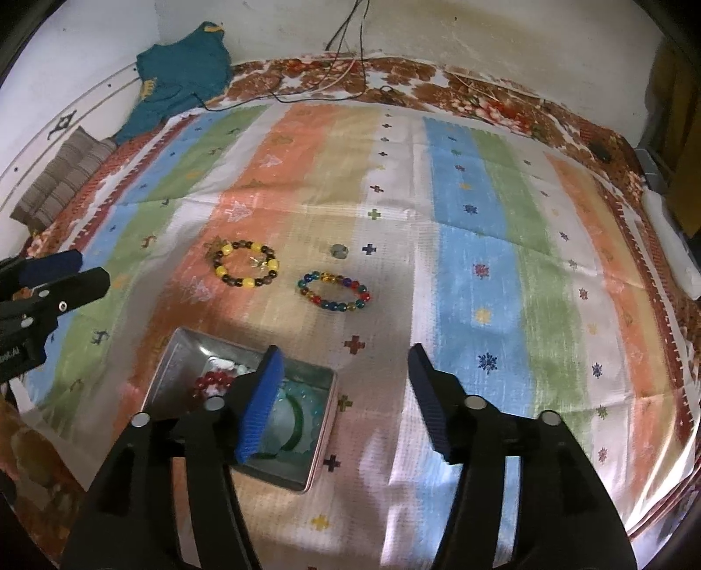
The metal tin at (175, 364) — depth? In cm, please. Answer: 18.6 centimetres
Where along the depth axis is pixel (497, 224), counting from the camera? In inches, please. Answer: 13.5 inches
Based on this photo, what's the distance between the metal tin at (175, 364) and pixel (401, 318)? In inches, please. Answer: 8.5 inches
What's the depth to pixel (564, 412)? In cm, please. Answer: 20.2 centimetres
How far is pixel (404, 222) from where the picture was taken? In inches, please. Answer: 13.0 inches
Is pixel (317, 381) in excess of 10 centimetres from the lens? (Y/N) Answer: Y
